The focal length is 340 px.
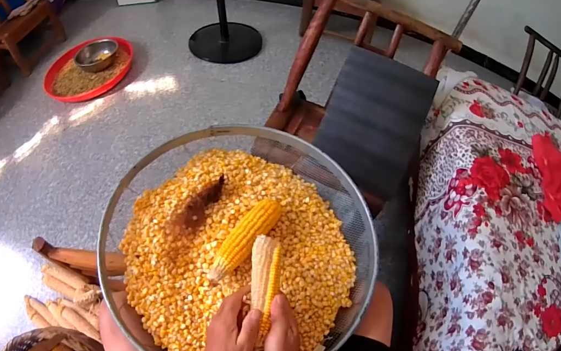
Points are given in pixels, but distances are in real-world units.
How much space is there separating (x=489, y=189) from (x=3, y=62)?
2.115 m

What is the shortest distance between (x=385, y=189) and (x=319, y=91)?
0.798 metres

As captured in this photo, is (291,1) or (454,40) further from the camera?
(291,1)

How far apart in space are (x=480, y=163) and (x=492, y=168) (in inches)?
1.31

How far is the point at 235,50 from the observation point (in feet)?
5.062

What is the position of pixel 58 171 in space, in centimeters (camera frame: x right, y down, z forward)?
(-88.1, -5.3, 114.6)

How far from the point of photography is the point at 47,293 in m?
0.859

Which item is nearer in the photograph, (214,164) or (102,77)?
(214,164)

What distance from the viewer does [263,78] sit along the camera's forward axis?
1.468m

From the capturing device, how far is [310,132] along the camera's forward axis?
3.070 feet

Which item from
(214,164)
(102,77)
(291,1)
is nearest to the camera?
(214,164)

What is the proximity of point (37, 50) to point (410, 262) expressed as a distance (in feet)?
7.020

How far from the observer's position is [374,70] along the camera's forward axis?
801mm

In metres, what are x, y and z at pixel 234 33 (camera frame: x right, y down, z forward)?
(-0.207, -0.706, 1.548)

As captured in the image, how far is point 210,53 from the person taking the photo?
1609mm

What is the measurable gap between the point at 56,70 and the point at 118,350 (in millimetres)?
1572

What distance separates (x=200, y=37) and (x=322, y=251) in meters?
1.463

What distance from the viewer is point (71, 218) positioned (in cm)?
103.6

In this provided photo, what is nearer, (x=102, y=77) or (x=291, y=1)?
(x=102, y=77)

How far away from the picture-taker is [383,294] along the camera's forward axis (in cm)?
60.0

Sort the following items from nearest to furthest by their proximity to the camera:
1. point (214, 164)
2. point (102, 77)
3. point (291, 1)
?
point (214, 164) → point (102, 77) → point (291, 1)

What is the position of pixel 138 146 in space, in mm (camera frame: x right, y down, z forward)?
(-543, -125, 1218)

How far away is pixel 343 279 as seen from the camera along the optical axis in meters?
0.596
